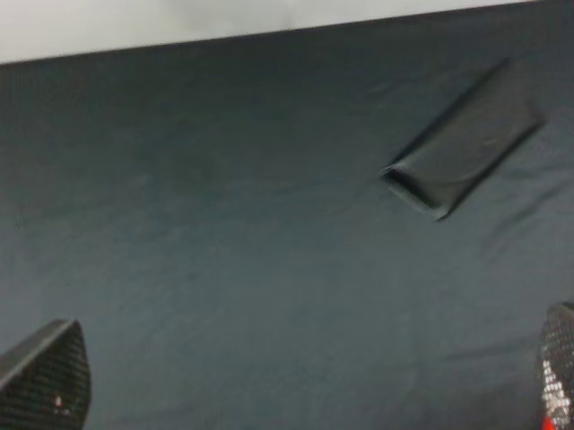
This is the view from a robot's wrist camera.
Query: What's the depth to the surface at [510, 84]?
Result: 22.0 inches
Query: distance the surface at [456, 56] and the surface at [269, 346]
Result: 13.6 inches
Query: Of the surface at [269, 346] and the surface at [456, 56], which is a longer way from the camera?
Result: the surface at [456, 56]
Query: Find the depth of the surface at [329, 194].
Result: 20.3 inches
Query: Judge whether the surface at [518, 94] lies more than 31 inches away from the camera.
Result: no
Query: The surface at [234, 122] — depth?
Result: 20.6 inches
